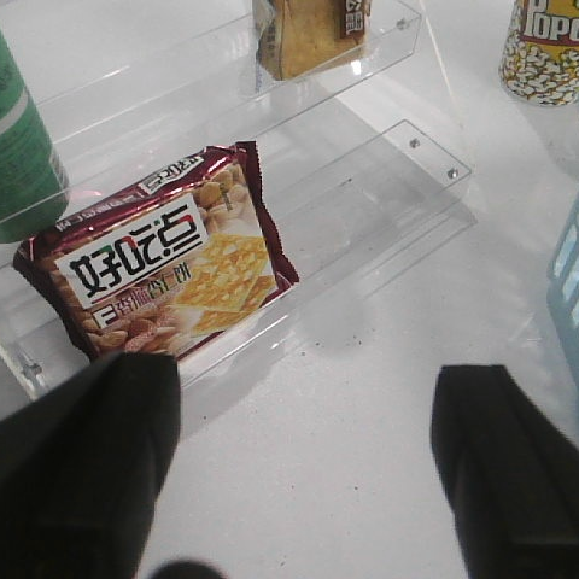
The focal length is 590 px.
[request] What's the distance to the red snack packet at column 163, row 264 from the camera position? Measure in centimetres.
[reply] 34.0
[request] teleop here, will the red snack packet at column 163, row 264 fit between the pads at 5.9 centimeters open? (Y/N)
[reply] N
